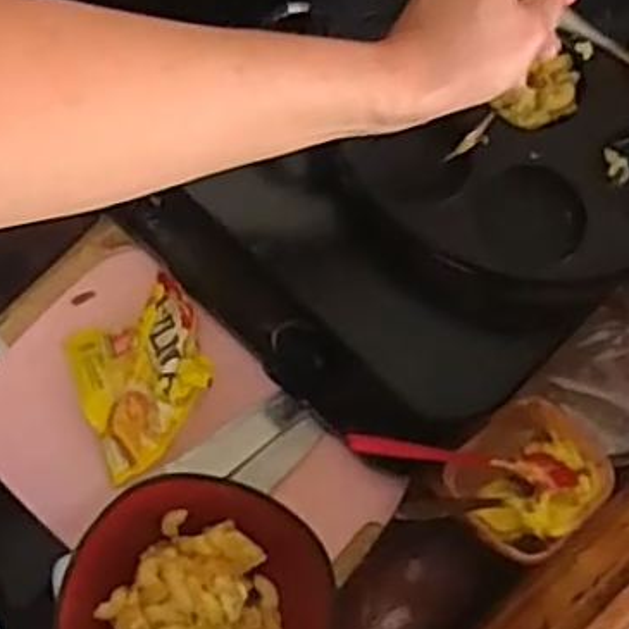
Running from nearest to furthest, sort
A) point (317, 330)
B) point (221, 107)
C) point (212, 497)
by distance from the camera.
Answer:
point (221, 107), point (212, 497), point (317, 330)

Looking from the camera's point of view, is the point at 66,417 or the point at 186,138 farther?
the point at 66,417

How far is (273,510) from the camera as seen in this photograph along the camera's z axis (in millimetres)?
595

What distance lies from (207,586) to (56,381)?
241 mm

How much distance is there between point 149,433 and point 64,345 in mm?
102

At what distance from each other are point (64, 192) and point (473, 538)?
1.301ft

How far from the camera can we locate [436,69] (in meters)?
0.494

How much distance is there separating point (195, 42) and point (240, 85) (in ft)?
0.093

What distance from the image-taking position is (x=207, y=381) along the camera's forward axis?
0.710m

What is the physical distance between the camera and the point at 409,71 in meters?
0.489

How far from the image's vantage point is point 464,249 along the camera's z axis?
0.603 m

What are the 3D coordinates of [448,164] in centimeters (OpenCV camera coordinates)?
(8.5, -9.5, 62.3)

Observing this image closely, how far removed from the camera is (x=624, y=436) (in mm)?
707

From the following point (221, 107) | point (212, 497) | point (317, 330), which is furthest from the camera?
point (317, 330)

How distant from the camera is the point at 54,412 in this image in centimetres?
73.6

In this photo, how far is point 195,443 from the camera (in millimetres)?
728

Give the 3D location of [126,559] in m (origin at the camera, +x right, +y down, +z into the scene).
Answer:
(-0.115, 0.149, 0.582)

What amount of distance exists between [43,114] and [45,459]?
0.370 m

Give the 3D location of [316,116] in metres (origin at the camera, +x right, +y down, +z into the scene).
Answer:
(0.001, -0.098, 0.482)

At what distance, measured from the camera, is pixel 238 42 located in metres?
0.461

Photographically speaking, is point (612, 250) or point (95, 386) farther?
point (95, 386)

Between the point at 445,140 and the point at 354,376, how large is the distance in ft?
0.563

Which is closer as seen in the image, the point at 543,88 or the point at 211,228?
the point at 543,88
